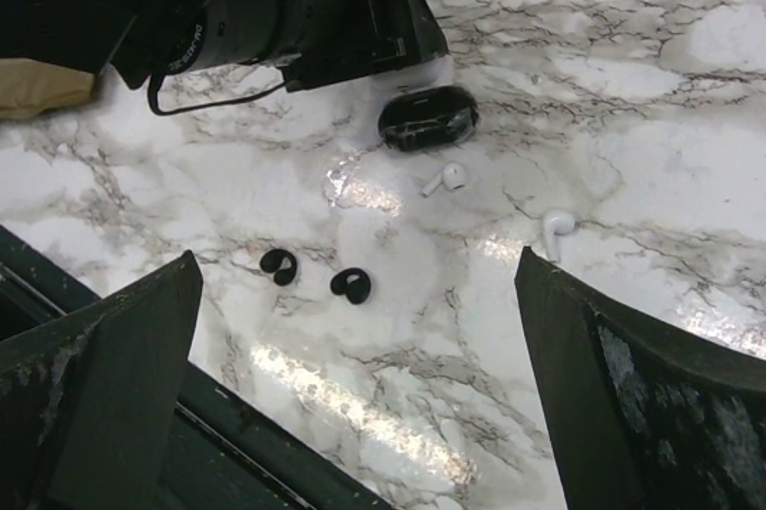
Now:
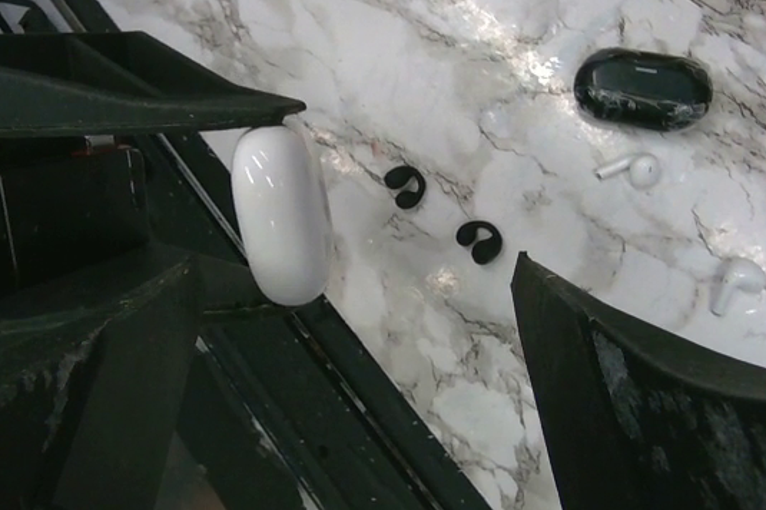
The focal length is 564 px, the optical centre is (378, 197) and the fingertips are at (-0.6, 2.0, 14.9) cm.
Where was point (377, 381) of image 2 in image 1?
[310, 465]
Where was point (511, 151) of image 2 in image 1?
[355, 205]
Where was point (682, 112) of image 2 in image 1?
[457, 119]
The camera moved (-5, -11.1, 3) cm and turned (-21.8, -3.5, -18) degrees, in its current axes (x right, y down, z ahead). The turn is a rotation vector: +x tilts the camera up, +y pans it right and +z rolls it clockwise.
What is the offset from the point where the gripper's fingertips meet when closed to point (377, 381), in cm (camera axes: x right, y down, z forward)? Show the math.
Same point in image 1: (310, 465)
Lens distortion: small
Without the rotation = (310, 465) rotated by (21.8, 3.5, 18) degrees = (309, 210)
Disparity in y = 210 - 381 = -171 px
Pixels from centre = 210 - 197 = 13 px
Depth = (focal length * move down - pixels from centre * move ahead) / disparity = (564 * (-11.1) - 13 * 3) / (-171) = (-6260.4 - 39) / (-171) = -6299.4 / (-171) = 36.8 cm
Right of the camera = (x - centre x) * depth / focal length = (377 - 378) * 36.8 / 564 = -0.1 cm
Down from the camera = (y - centre y) * depth / focal length = (381 - 197) * 36.8 / 564 = 12.0 cm
From the fingertips = (right, down, depth) - fingertips = (-0.1, 12.0, 36.8) - (-0.6, 2.0, 14.9) = (0.5, 10.0, 21.9) cm
Between the fingers? no
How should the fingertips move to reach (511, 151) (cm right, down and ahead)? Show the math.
Same point in image 1: (355, 205)
Lens distortion: small
Without the rotation = (355, 205) rotated by (21.8, 3.5, 18) degrees = (423, -18)
Disparity in y = -18 - 151 = -169 px
Pixels from centre = -18 - 197 = -215 px
Depth = (focal length * move down - pixels from centre * move ahead) / disparity = (564 * (-11.1) - (-215) * 3) / (-169) = (-6260.4 - (-645)) / (-169) = -5615.4 / (-169) = 33.2 cm
Right of the camera = (x - centre x) * depth / focal length = (511 - 378) * 33.2 / 564 = 7.8 cm
Down from the camera = (y - centre y) * depth / focal length = (151 - 197) * 33.2 / 564 = -2.7 cm
From the fingertips = (right, down, depth) - fingertips = (7.8, -2.7, 33.2) - (-0.6, 2.0, 14.9) = (8.4, -4.7, 18.3) cm
Between the fingers? no
